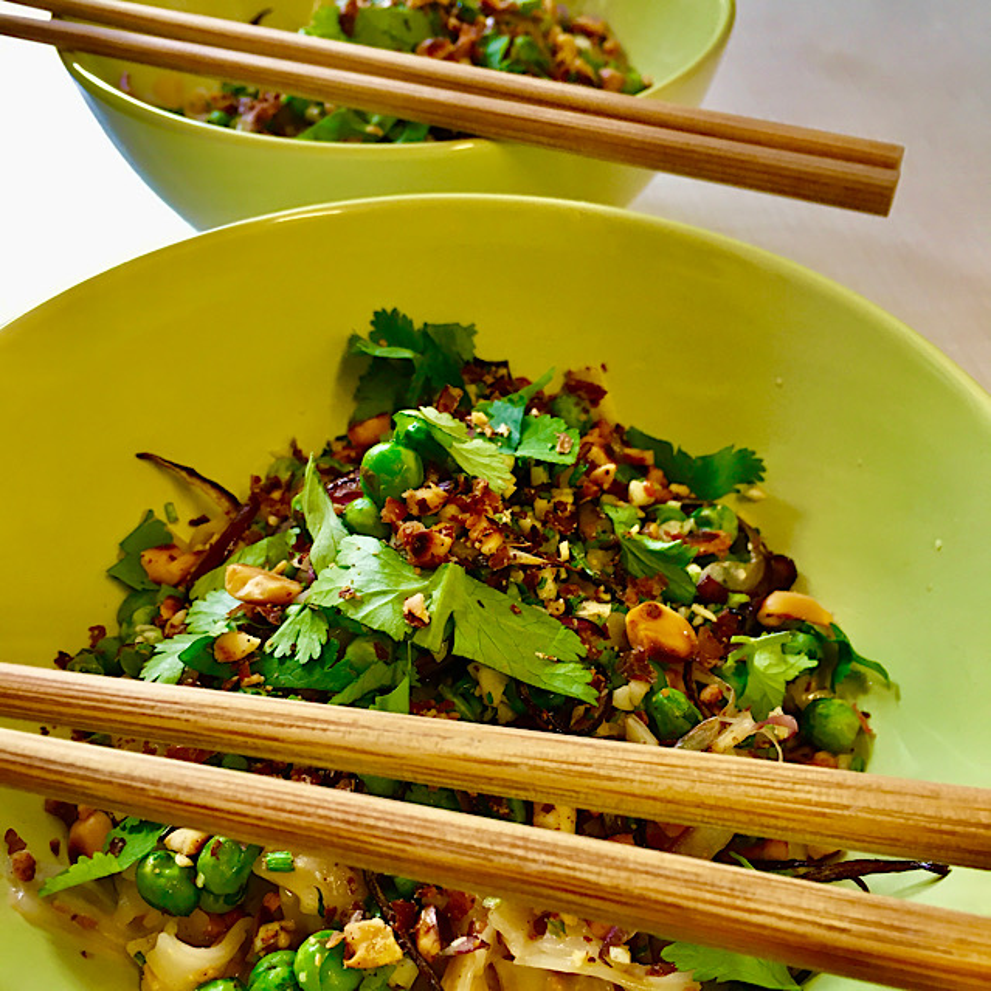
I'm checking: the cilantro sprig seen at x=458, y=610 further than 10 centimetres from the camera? yes
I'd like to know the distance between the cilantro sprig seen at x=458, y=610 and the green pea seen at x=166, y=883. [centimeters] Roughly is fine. roughly 5 centimetres
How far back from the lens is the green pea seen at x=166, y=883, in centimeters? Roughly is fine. roughly 18 centimetres
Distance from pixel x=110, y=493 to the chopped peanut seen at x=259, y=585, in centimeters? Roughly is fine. roughly 3 centimetres
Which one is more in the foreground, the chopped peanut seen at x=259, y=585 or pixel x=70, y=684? pixel x=70, y=684
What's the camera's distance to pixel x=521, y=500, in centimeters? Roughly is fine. roughly 22 centimetres
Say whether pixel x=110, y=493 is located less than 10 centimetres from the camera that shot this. no
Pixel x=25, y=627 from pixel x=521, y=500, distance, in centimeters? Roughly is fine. roughly 7 centimetres
